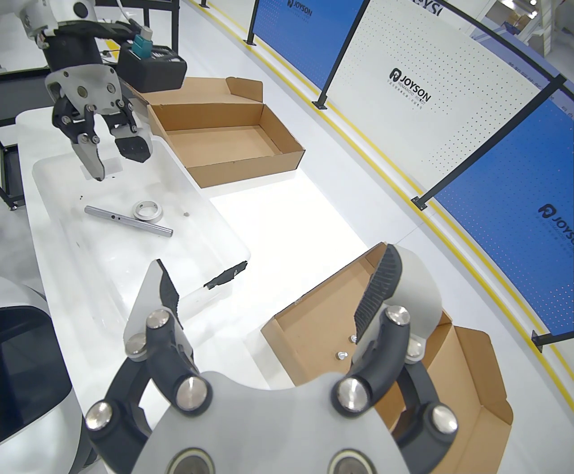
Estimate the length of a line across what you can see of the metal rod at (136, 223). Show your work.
True size: about 14.9 cm
Endpoints: (85, 208), (172, 234)
Size in pixels = sqrt((172 - 85)^2 + (234 - 208)^2) = 91 px
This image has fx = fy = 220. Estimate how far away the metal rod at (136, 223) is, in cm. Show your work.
Depth = focal length * true size / size in pixels = 220 * 14.9 / 91 = 36.0 cm
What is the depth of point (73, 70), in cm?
21.1
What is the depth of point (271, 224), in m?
0.483
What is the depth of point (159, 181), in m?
0.446
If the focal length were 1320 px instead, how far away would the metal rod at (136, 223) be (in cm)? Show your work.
Depth = focal length * true size / size in pixels = 1320 * 14.9 / 91 = 216.1 cm
